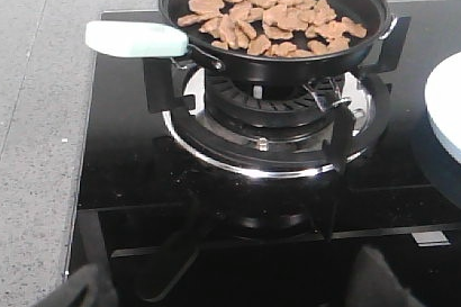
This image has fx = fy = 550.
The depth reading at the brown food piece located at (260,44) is 390 mm.
